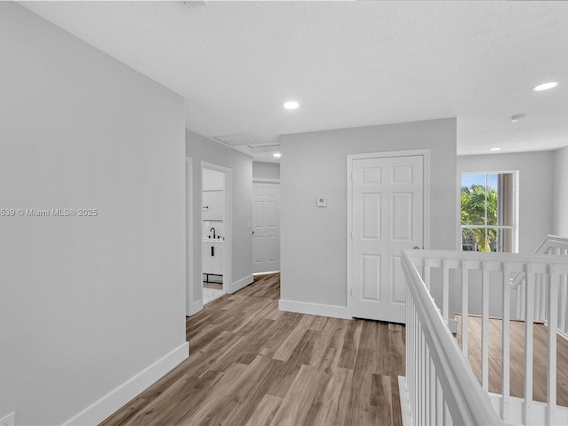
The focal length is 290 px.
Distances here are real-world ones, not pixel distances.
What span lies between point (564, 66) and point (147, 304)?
11.6 feet

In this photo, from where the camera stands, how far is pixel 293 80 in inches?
89.8

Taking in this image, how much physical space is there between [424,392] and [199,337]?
2.56 m

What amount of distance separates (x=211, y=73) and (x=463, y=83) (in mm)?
2011

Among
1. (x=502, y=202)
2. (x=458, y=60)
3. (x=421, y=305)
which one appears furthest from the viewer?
(x=502, y=202)

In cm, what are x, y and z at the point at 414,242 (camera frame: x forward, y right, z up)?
(335, 153, -35)

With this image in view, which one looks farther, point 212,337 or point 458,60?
point 212,337

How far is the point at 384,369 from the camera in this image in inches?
98.2

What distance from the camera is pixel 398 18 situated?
153 cm

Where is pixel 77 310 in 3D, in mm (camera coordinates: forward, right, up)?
(1756, -1241, -586)

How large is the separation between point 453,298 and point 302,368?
202 cm

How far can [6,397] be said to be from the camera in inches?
56.0

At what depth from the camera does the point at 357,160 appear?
3.58m

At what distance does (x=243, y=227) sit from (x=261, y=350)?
260cm

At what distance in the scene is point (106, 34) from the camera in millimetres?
1720

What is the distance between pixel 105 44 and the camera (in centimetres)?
183

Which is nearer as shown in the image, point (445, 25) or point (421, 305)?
point (421, 305)

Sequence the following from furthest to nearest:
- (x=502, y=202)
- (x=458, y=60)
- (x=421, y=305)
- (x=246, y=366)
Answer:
(x=502, y=202) > (x=246, y=366) > (x=458, y=60) > (x=421, y=305)

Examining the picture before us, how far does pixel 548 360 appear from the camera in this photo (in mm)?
1853

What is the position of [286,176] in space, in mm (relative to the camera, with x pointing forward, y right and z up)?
(3935, 37, 499)

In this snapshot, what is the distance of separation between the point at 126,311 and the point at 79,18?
6.00 feet

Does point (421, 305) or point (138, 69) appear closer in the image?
point (421, 305)

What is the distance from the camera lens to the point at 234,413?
6.44ft
